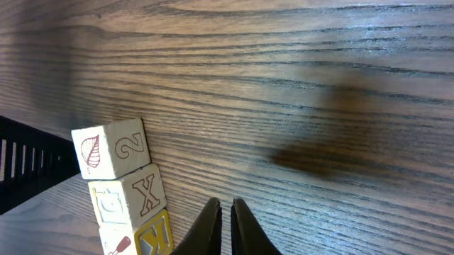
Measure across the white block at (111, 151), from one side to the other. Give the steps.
Physical size: about 2.9 cm
Edges: (106, 124), (116, 177)
Size in pixels = sqrt((116 - 106)^2 + (177 - 124)^2) = 54 px
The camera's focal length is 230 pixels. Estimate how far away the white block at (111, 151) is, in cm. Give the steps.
Distance from the camera = focal length * physical size / size in pixels = 230 * 2.9 / 54 = 12.4 cm
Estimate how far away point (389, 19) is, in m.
0.086
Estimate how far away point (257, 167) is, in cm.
12.0
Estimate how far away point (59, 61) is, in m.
0.175
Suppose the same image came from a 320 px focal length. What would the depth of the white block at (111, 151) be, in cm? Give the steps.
Distance from the camera = focal length * physical size / size in pixels = 320 * 2.9 / 54 = 17.2 cm
